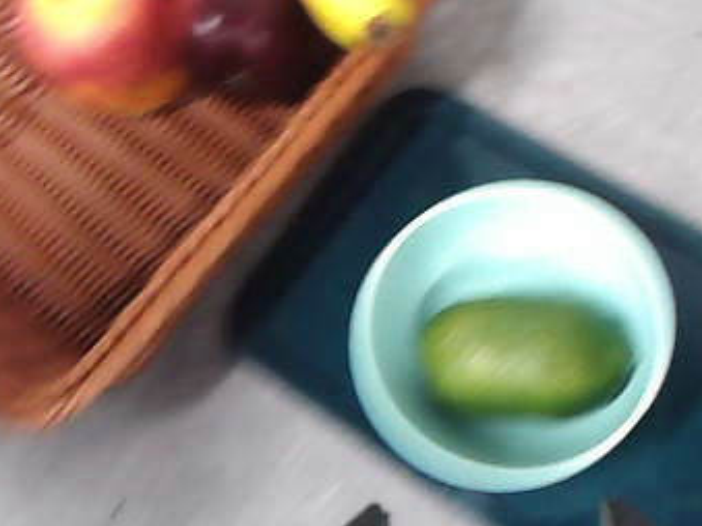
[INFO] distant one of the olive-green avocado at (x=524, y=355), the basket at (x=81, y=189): the basket
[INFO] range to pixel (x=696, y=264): 15.3 inches
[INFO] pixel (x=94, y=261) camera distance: 18.3 inches
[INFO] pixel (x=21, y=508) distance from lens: 17.3 inches
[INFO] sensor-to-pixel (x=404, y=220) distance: 17.1 inches
